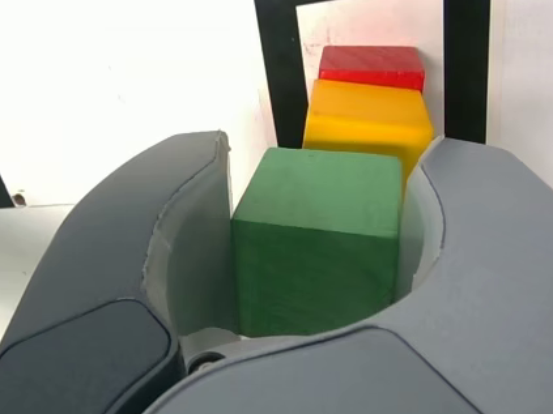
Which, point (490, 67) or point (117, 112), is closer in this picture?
point (490, 67)

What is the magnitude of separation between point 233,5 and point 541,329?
200mm

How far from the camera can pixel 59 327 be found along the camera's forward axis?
0.071m

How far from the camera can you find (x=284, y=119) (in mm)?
252

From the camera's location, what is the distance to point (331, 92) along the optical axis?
18.8 centimetres

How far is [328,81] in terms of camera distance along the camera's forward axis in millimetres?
198

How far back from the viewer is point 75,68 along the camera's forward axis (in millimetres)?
251

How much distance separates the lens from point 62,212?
0.299 metres

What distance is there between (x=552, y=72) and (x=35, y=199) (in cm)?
27.8

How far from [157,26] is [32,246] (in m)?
0.171

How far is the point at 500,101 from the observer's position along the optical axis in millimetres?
236

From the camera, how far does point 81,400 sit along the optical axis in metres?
0.062

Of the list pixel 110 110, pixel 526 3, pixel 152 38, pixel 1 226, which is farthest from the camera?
pixel 1 226

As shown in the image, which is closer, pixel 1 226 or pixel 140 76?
pixel 140 76

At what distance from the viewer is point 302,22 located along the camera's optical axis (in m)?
0.227

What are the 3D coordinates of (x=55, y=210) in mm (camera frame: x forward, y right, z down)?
(299, -134, 3)

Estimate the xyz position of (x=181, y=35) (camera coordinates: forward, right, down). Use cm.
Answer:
(23.6, -4.5, -8.1)

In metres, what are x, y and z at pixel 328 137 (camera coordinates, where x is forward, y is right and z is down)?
(0.166, 0.017, -0.022)

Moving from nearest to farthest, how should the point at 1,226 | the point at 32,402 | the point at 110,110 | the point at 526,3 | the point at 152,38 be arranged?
the point at 32,402 → the point at 526,3 → the point at 152,38 → the point at 110,110 → the point at 1,226

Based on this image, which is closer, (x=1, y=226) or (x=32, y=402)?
(x=32, y=402)

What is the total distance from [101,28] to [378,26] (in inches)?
5.15

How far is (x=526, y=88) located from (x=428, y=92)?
0.134 feet
